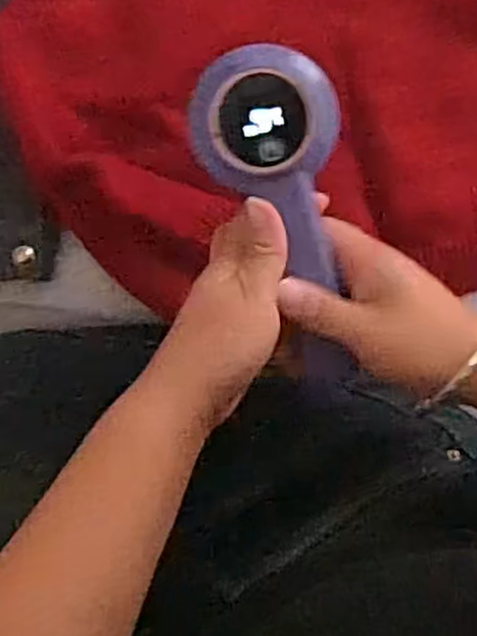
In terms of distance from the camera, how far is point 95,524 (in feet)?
1.12

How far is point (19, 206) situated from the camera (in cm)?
51.9

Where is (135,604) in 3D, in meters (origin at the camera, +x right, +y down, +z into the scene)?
(-0.046, 0.128, 0.365)

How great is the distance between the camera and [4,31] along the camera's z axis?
497 mm

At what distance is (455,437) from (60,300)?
279 mm

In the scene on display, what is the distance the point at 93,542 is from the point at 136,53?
12.90 inches

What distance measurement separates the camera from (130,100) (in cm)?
51.6

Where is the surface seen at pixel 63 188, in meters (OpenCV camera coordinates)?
(-0.120, -0.091, 0.518)

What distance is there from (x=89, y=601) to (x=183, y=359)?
10.8cm

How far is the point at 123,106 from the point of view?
0.52 meters

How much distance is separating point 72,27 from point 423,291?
305 mm

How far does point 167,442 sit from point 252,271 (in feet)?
0.29

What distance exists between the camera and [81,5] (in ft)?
1.64

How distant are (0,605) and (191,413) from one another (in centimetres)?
11.0

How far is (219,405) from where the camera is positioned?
37.4 cm

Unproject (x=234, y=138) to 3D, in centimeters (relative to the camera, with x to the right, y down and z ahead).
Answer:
(-0.2, -9.0, 36.7)

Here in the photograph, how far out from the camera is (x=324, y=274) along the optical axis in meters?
0.39

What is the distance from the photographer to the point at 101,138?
51.7 centimetres
